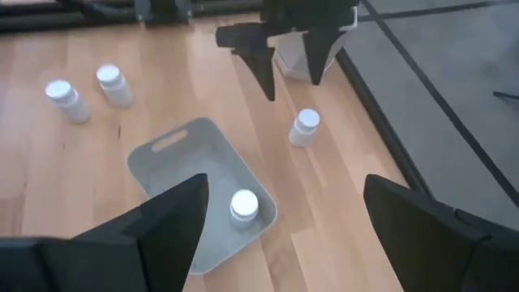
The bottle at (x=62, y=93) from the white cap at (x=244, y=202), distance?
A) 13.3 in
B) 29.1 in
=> A
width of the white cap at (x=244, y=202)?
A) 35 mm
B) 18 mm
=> A
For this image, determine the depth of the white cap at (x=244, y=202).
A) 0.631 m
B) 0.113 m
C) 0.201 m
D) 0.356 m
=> D
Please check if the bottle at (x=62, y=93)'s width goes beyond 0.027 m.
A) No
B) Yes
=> B
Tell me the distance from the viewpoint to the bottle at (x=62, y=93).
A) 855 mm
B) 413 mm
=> B
